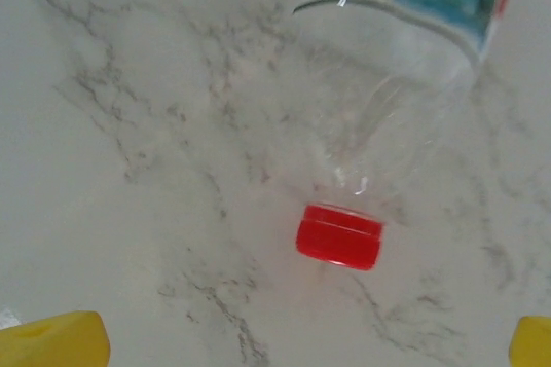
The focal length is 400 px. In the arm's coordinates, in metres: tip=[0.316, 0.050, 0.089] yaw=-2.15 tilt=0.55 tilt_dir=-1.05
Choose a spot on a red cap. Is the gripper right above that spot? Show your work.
Red cap: pixel (339, 234)
Spot straight below the gripper: (259, 273)
Offset right in the picture ≈ 0.023 m
Offset up in the picture ≈ 0.019 m
Picture right, in the arm's axes = (cos(yaw), sin(yaw)) = (cos(-2.15), sin(-2.15)) = (-0.547, -0.837)
Picture up, in the arm's axes = (-sin(yaw), cos(yaw)) = (0.837, -0.547)
Move = offset right * picture right + offset up * picture up = 0.023 * (-0.547, -0.837) + 0.019 * (0.837, -0.547) = (0.003, -0.030) m
Goal = tip + move = (0.316, 0.050) + (0.003, -0.030) = (0.319, 0.020) m
Distance to move = sqrt(0.003^2 + (-0.030)^2) = 0.030 m
Lined up (within 0.02 m)? 0.030 >= 0.02, so no
